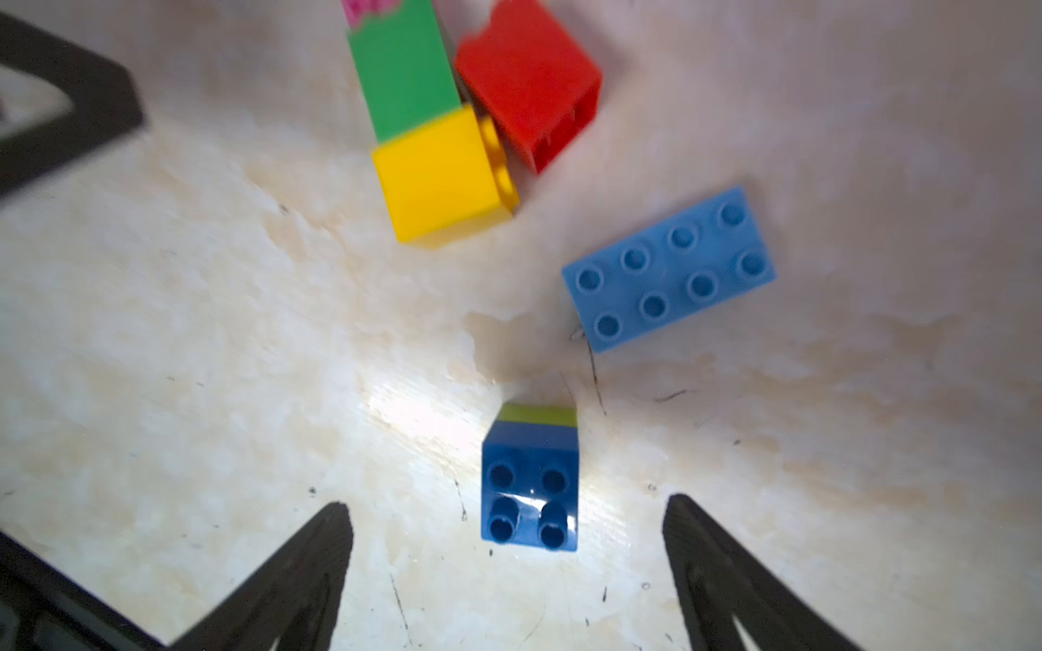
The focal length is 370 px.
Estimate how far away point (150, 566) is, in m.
0.195
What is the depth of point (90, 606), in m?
0.203
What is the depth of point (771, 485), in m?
0.141
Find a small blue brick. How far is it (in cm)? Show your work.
Location: (692, 261)
Edges: (650, 227), (686, 315)
Apparent size = √((686 - 650)² + (315 - 227)²) = 95 px
Actual size ≈ 3.1 cm
Distance = focal length · actual size / apparent size = 370 · 3.1 / 95 = 12.1 cm
